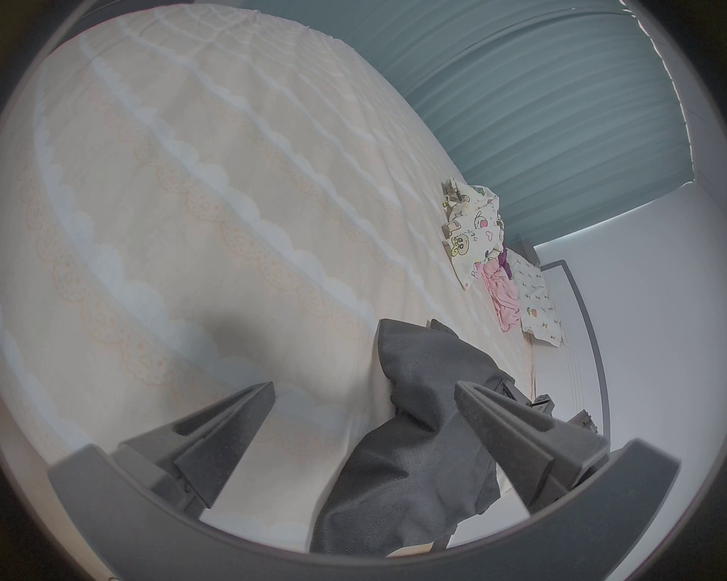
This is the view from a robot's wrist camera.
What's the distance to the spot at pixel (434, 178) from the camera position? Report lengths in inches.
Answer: 17.0 inches
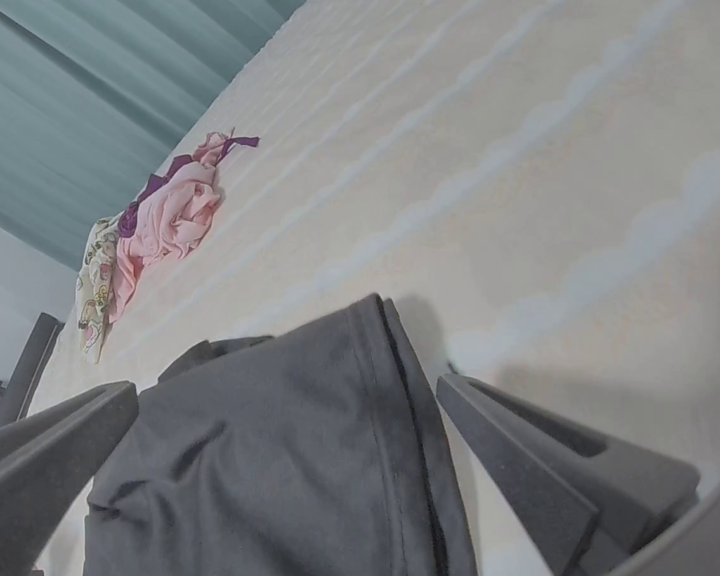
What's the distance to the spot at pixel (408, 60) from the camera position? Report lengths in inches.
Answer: 9.6 inches
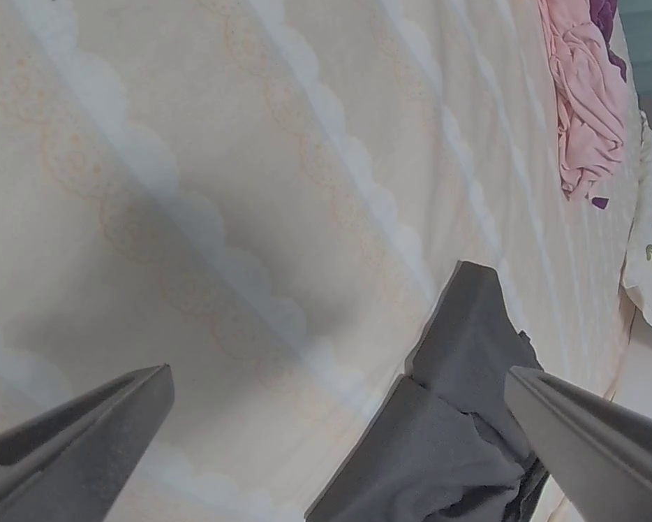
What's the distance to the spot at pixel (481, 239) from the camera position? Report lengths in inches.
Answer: 10.0 inches
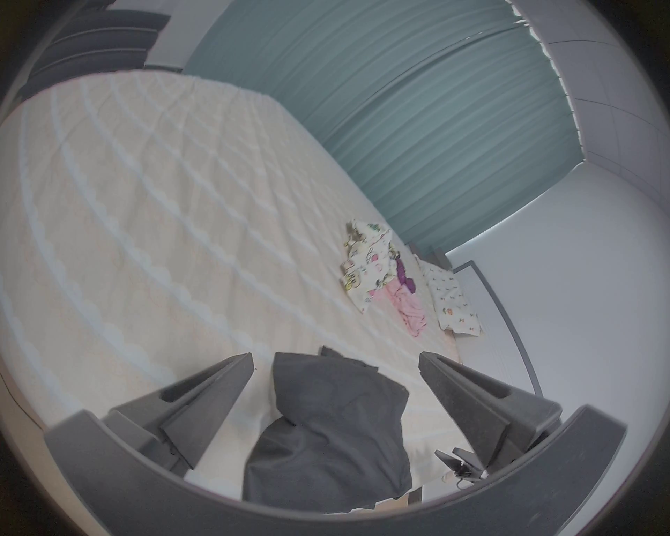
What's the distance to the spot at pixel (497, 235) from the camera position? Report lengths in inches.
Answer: 54.7 inches
